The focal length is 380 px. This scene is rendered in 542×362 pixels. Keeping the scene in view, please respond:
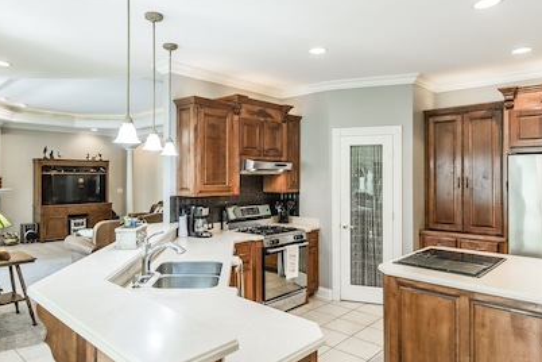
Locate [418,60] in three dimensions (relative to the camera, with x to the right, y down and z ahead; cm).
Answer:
(147, -122, 391)

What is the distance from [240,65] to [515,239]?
3.27 meters

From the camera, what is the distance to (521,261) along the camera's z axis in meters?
2.82

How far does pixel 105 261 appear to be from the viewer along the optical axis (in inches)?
87.3

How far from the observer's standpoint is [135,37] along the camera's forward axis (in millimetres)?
3033

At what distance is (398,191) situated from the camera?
452 cm

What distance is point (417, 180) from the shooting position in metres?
4.58

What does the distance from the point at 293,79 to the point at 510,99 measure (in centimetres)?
227

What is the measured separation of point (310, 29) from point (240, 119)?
4.70ft

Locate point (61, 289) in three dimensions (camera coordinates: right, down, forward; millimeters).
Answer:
(-906, 466, 1570)

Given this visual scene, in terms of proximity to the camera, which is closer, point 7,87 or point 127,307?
point 127,307

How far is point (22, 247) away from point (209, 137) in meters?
6.43

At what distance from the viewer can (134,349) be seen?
102cm

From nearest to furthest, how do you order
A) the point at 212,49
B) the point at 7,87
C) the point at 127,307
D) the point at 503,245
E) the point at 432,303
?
the point at 127,307
the point at 432,303
the point at 212,49
the point at 503,245
the point at 7,87

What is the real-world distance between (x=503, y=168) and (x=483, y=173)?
202mm

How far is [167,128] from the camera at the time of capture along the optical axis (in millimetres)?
3832

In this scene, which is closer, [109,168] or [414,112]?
[414,112]

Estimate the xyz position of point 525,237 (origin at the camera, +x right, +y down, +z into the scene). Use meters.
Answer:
(2.46, 0.54, 3.89)

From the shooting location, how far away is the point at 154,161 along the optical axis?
1037cm

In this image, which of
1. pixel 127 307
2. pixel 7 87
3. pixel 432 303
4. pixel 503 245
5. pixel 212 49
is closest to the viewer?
pixel 127 307

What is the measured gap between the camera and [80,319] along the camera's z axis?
123 cm

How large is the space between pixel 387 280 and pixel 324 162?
2377 millimetres

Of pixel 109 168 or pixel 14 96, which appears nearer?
pixel 14 96
